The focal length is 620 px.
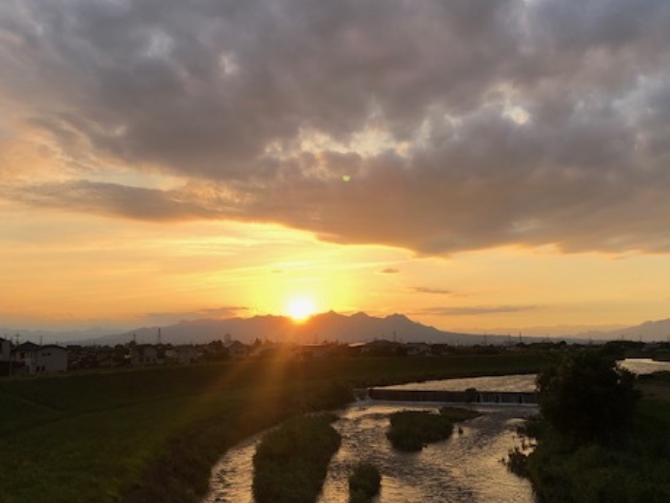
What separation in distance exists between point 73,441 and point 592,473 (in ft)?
124

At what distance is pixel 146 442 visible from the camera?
48.7m

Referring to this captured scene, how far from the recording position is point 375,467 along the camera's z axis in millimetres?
51753

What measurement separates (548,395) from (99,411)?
49754mm

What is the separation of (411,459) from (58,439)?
30552 millimetres

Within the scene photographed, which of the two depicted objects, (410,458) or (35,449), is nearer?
(35,449)

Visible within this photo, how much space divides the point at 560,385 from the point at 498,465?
28.8 ft

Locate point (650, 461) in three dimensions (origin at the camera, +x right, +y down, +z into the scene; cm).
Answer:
(2074, 1386, 4113)

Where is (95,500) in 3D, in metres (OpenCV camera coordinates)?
(-12.48, 13.00, 31.79)

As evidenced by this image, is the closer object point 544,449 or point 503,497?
point 503,497

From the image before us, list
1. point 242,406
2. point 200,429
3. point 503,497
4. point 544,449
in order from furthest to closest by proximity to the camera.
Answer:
1. point 242,406
2. point 200,429
3. point 544,449
4. point 503,497

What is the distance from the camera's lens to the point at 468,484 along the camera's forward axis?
47045mm

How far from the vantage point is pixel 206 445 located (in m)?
56.2

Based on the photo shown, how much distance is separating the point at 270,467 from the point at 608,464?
24275 mm

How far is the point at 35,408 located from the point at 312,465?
40.6m

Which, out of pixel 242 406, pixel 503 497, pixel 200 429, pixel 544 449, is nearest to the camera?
pixel 503 497

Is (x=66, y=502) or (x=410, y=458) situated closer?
(x=66, y=502)

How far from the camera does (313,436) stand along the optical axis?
2408 inches

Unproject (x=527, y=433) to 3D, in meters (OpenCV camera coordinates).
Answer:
(21.34, 20.26, 68.93)

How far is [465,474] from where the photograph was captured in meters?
50.6

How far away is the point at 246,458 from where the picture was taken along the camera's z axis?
55.8m

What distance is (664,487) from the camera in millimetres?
32760

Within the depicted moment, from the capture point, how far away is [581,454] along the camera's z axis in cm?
4495
